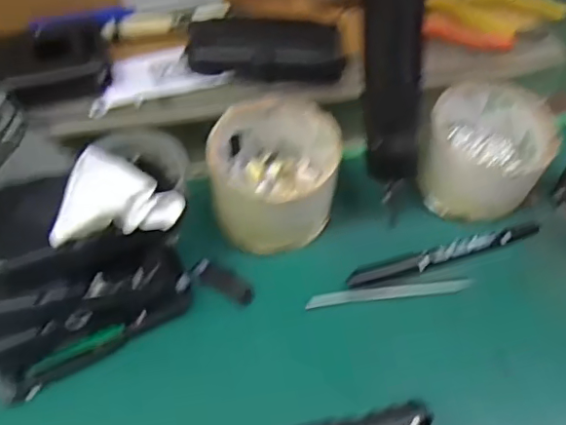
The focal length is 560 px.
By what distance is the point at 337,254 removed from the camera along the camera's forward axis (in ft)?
1.191

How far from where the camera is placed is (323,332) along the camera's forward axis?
33.5cm

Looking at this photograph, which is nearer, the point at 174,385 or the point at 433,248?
the point at 174,385

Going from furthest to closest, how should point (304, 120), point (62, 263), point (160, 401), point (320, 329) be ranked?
point (304, 120) → point (320, 329) → point (160, 401) → point (62, 263)

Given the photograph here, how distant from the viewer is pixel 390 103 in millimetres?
326

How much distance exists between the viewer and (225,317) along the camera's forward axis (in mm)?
336

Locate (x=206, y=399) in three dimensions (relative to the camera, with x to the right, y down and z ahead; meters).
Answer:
(-0.043, 0.104, 0.309)

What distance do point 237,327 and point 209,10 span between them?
0.733ft

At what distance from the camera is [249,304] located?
34.2 centimetres

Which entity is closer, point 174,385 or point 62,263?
point 62,263

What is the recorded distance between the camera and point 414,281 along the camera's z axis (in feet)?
1.158

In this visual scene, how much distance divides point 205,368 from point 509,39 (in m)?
0.306

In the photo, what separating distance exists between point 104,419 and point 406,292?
7.53 inches

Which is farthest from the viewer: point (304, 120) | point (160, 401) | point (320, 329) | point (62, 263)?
point (304, 120)

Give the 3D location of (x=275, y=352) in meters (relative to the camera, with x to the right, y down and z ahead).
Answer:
(-0.005, 0.082, 0.327)

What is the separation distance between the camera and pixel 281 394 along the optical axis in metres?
0.317

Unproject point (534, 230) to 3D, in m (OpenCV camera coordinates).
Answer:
(0.171, 0.012, 0.378)

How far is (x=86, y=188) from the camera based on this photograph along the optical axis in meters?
0.288

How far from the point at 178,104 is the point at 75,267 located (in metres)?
0.138

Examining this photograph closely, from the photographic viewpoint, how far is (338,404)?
0.321 m

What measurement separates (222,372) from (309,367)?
0.051m

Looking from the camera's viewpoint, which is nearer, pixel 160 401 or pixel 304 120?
pixel 160 401

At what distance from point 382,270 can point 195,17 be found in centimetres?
21.9
